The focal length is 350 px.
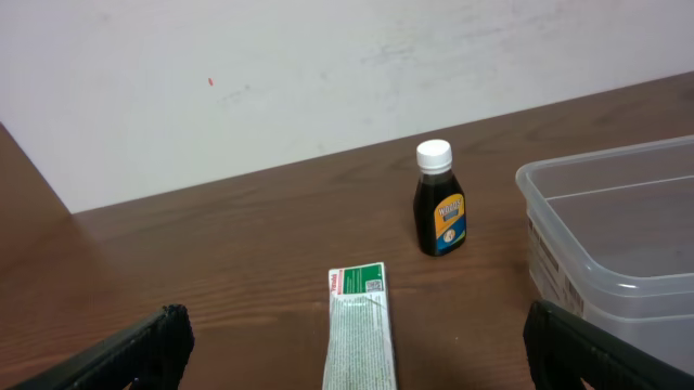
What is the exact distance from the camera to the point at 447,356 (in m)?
0.258

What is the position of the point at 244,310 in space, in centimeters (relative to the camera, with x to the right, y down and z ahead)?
(-10.4, 11.3, 34.6)

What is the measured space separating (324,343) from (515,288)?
16.7 centimetres

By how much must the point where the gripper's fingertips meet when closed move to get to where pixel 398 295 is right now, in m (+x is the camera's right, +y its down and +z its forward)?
(0.045, 0.056, 0.224)

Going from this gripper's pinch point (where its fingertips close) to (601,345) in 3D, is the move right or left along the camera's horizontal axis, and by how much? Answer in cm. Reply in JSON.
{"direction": "right", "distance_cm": 5.0}

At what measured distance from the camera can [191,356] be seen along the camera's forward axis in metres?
0.311

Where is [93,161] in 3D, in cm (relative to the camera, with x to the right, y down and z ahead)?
(-45.0, -6.0, 61.3)

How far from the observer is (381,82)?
566mm

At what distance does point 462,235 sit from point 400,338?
4.78 inches

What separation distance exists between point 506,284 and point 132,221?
0.567 meters

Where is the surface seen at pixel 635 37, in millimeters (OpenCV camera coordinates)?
(450, -250, 547)

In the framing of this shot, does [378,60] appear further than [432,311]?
Yes

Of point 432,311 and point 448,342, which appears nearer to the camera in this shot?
point 448,342

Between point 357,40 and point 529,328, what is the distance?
0.517 metres

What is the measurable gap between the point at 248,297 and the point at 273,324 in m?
0.054

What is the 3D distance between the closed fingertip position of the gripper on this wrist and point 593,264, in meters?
0.149

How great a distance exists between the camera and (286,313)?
1.087 ft

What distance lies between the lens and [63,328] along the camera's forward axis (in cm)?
38.6

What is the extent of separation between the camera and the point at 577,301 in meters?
0.202

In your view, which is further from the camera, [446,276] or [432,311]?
[446,276]

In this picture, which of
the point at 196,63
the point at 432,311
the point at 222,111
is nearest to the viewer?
the point at 432,311

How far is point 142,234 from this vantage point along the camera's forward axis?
53.3cm

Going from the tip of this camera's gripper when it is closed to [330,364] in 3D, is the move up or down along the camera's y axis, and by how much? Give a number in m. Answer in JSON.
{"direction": "down", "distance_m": 0.082}

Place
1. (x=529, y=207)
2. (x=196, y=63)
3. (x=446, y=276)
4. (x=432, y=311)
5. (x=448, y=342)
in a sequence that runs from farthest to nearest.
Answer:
(x=196, y=63)
(x=446, y=276)
(x=432, y=311)
(x=448, y=342)
(x=529, y=207)

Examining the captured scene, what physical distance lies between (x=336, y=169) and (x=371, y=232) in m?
0.189

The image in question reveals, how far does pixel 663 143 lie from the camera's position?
256 mm

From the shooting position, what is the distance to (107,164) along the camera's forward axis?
2.023 ft
